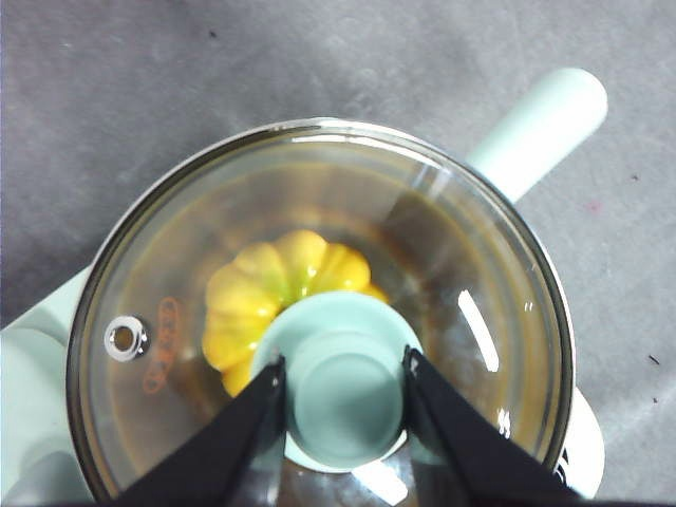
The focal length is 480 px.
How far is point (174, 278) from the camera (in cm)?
16.2
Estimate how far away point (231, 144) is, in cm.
15.5
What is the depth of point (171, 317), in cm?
16.2
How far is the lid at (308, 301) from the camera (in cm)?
15.5
